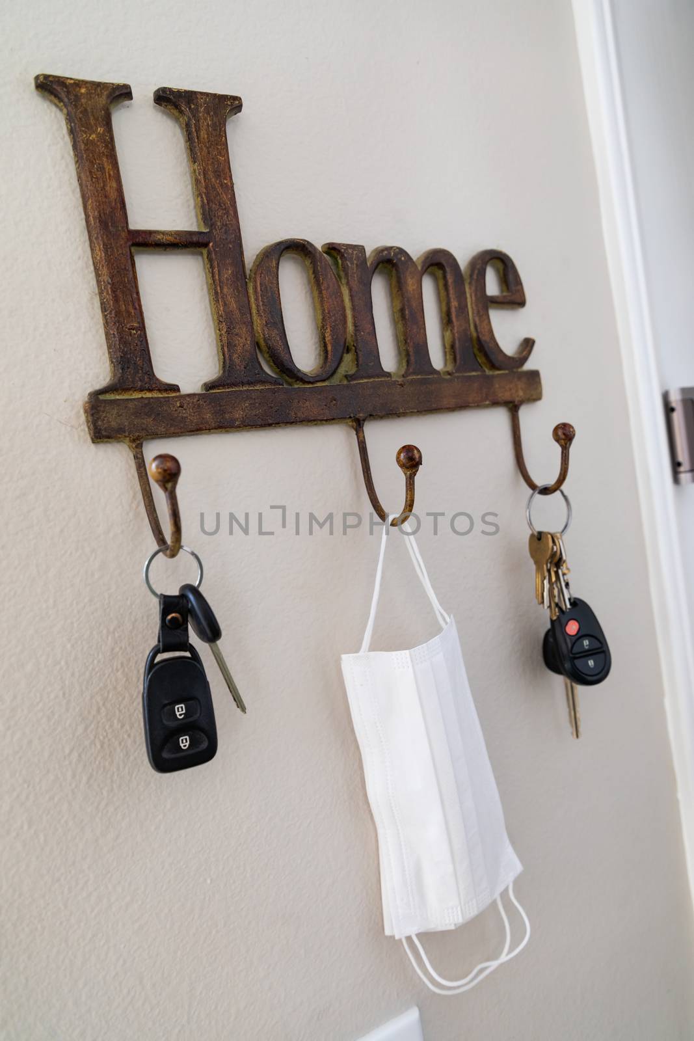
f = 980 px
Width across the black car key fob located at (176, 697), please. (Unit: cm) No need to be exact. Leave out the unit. 3
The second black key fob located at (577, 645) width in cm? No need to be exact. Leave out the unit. 4
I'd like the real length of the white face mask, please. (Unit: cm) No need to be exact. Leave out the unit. 25
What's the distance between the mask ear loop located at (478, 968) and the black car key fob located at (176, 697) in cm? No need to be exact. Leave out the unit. 26
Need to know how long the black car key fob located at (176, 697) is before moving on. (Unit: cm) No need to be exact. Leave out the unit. 8
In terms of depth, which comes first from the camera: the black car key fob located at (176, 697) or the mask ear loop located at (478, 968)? black car key fob
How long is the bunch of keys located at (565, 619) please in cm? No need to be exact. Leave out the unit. 15
